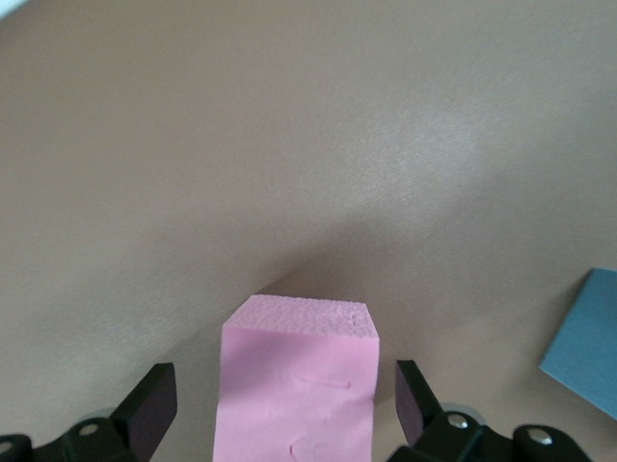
Q1. Figure out the distance from the fingertips to the pink block at (301, 356). Give it in m.
A1. ~0.031 metres

Q2. To line the hand up with the light blue block at (581, 355), how far left or right, and how far up or down? Give it in m.
A2. Right by 0.132 metres; up by 0.005 metres

